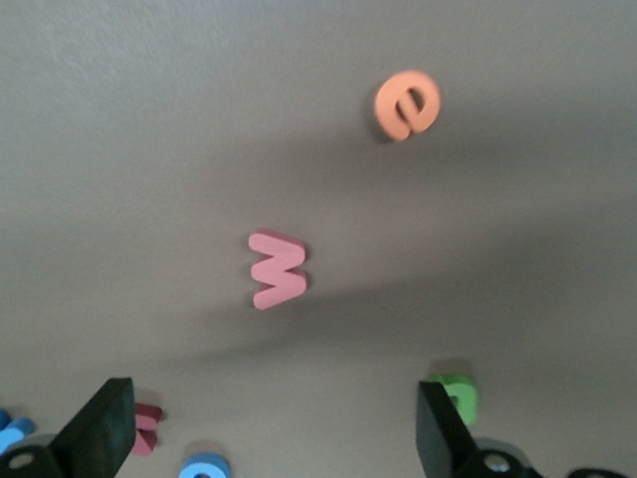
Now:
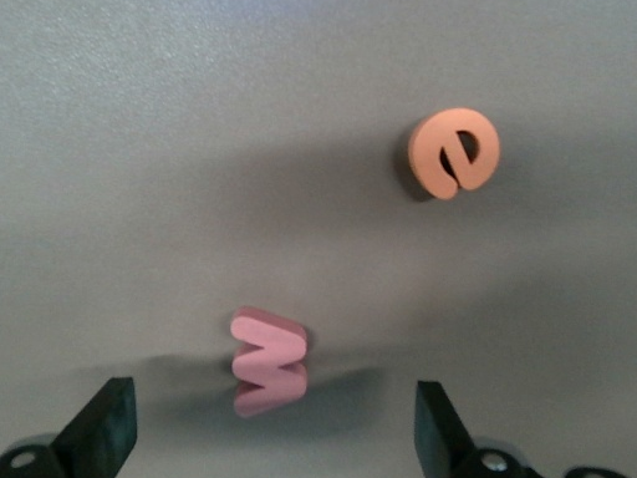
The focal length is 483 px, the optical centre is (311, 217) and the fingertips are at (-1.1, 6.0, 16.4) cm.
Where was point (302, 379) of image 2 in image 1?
[304, 279]
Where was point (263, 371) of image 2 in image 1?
[273, 274]
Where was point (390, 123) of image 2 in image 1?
[359, 86]
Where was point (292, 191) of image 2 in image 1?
[290, 140]
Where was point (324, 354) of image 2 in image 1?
[320, 263]
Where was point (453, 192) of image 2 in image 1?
[407, 134]
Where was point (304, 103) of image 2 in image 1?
[295, 73]
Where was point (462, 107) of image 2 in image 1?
[411, 70]
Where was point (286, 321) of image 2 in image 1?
[290, 238]
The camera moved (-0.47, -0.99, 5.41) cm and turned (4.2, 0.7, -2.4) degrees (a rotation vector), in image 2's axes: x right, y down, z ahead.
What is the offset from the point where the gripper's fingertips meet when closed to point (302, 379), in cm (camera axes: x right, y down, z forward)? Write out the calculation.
Same point in image 1: (304, 279)
Lens distortion: small
Corrected for the turn = (304, 279) rotated by (-4.2, -0.7, 2.4) degrees = (295, 315)
Parallax in y = 315 - 379 = -64 px
Pixels from centre = 315 - 217 = 98 px
Depth = (focal length * move down - pixels from centre * move ahead) / parallax = (483 * (-0.99) - 98 * 5.41) / (-64) = (-478.17 - 530.18) / (-64) = -1008.35 / (-64) = 15.8 cm
Right of the camera = (x - centre x) * depth / focal length = (302 - 311) * 15.8 / 483 = -0.3 cm
Down from the camera = (y - centre y) * depth / focal length = (379 - 217) * 15.8 / 483 = 5.3 cm
Offset = (right, down, depth) - fingertips = (-0.3, 5.3, 15.8) - (-1.1, 6.0, 16.4) = (0.8, -0.7, -0.6) cm
Between the fingers? yes
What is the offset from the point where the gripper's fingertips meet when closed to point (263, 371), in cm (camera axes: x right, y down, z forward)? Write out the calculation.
Same point in image 1: (273, 274)
Lens distortion: small
Corrected for the turn = (273, 274) rotated by (-4.2, -0.7, 2.4) degrees = (263, 309)
Parallax in y = 309 - 371 = -62 px
Pixels from centre = 309 - 217 = 92 px
Depth = (focal length * move down - pixels from centre * move ahead) / parallax = (483 * (-0.99) - 92 * 5.41) / (-62) = (-478.17 - 497.72) / (-62) = -975.89 / (-62) = 15.7 cm
Right of the camera = (x - centre x) * depth / focal length = (263 - 311) * 15.7 / 483 = -1.6 cm
Down from the camera = (y - centre y) * depth / focal length = (371 - 217) * 15.7 / 483 = 5.0 cm
Offset = (right, down, depth) - fingertips = (-1.6, 5.0, 15.7) - (-1.1, 6.0, 16.4) = (-0.5, -1.0, -0.7) cm
Between the fingers? maybe
